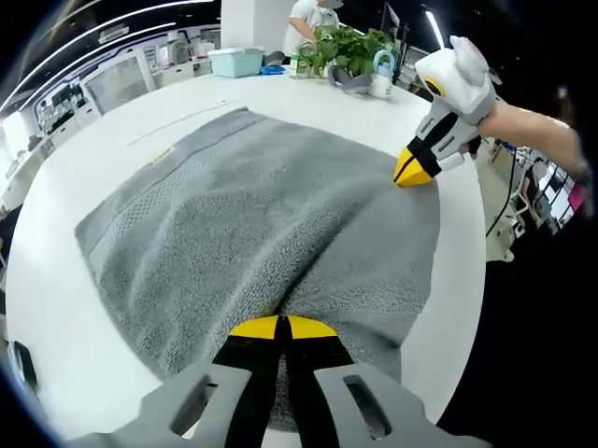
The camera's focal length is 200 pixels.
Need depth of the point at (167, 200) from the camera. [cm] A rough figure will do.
Its depth is about 17 centimeters.
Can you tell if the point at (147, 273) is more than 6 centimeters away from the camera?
Yes.
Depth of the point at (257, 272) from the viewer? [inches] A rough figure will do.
About 5 inches from the camera.
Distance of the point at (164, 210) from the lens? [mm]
158 millimeters or so.
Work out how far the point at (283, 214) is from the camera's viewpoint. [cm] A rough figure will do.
Roughly 16 centimeters.
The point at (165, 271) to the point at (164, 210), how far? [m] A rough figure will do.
Straight line: 0.07 meters.
